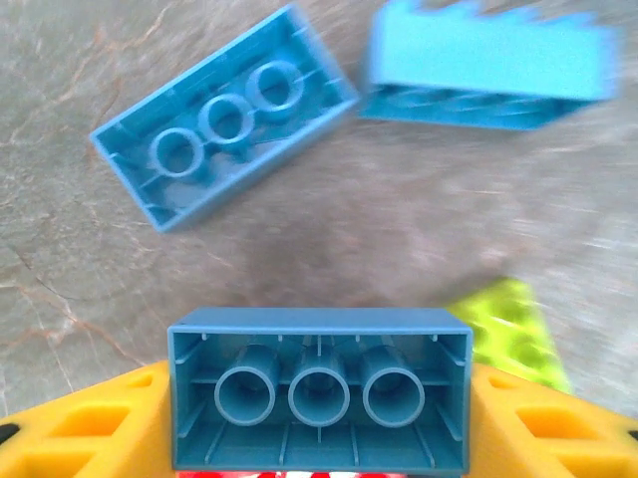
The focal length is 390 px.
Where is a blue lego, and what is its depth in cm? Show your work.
Location: (391, 370)
Endpoints: (171, 390), (468, 392)
Apparent size = √((468 − 171)² + (392 − 390)²) = 297 px
True size ≈ 6.2 cm
Distance = focal length × true size / apparent size = 390 × 6.2 / 297 = 8.1 cm
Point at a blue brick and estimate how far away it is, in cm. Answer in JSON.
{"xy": [455, 65], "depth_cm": 10.0}
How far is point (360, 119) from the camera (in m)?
0.13
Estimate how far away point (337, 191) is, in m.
0.13
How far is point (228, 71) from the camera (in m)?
0.11
